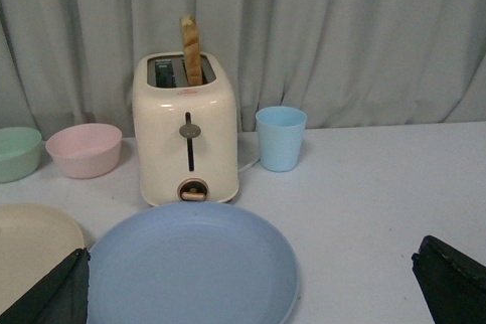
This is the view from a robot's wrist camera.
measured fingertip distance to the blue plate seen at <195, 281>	34.8 centimeters
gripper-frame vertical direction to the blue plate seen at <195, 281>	down
